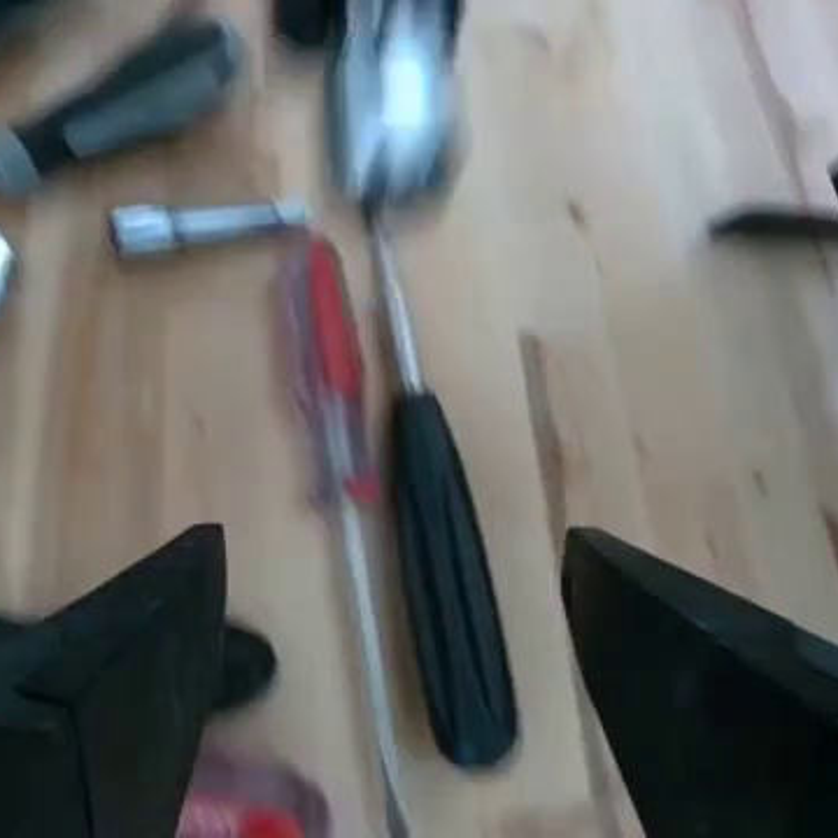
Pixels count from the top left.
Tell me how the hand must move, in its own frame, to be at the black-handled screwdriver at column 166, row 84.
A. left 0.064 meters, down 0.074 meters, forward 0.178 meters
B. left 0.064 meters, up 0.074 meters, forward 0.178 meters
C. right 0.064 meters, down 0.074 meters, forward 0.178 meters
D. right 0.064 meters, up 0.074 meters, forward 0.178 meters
B

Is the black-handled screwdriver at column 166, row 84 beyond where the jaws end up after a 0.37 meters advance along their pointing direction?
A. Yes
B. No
B

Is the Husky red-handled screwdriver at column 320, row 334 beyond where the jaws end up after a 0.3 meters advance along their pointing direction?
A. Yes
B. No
B

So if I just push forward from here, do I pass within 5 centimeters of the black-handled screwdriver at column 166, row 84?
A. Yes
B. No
B

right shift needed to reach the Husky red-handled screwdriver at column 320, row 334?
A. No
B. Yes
A

